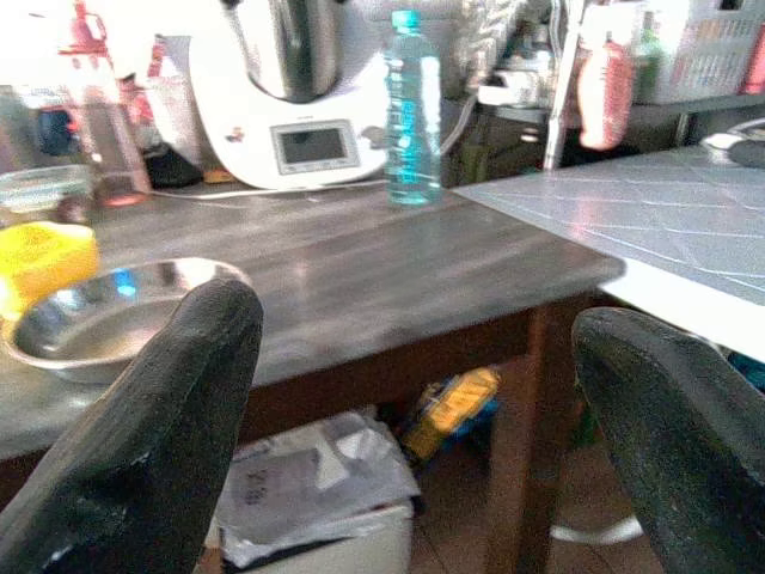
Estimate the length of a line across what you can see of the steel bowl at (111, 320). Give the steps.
Real size ≈ 15.1 cm
Endpoints: (35, 365), (213, 261)
Apparent size = √((213 - 35)² + (365 - 261)²) = 206 px
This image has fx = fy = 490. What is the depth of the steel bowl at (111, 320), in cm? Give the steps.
Depth = focal length × real size / apparent size = 490 × 15.1 / 206 = 35.9 cm
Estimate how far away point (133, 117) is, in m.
0.798
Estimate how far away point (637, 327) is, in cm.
8.6
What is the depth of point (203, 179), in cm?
82.5
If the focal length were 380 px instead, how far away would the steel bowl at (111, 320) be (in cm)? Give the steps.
Depth = focal length × real size / apparent size = 380 × 15.1 / 206 = 27.9 cm
